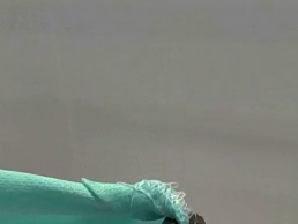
Looking at the spot at pixel (273, 180) and the small teal tuft at (147, 199), what sits nearer the lens is the small teal tuft at (147, 199).
The distance from the camera to the spot at pixel (136, 140) is 88 cm.
Measured from the camera, the spot at pixel (89, 29) is 84 cm away.
The actual distance between the spot at pixel (136, 140) and the small teal tuft at (147, 199) is close to 74 cm.
